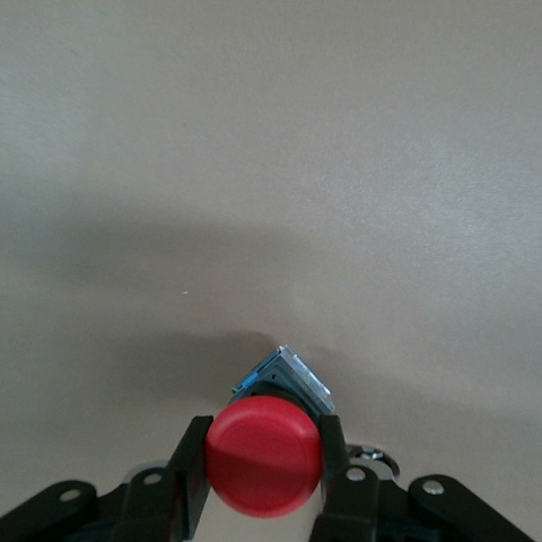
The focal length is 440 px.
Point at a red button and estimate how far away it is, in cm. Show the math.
Pixel: (261, 443)
Opposite edges: (263, 396), (263, 516)
Apparent span = 516 - 396 = 120 px
Actual span ≈ 3.8 cm
Depth = focal length · actual span / apparent span = 440 · 3.8 / 120 = 13.9 cm
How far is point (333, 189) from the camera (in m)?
0.22
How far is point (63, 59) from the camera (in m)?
0.21
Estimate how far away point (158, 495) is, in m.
0.11
